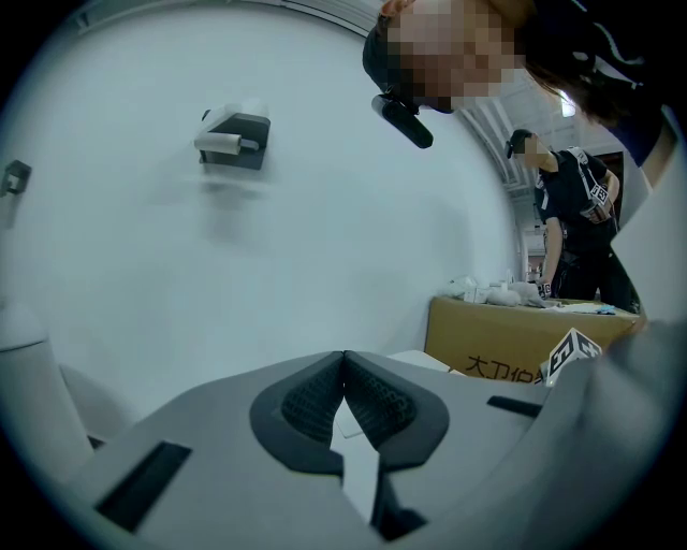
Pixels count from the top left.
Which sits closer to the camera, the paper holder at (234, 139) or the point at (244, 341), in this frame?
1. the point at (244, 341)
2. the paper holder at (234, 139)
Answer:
2. the paper holder at (234, 139)
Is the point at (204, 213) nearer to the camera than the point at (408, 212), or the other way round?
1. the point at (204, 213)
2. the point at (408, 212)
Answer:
1. the point at (204, 213)
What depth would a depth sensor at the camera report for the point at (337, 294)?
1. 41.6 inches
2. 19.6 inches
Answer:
2. 19.6 inches
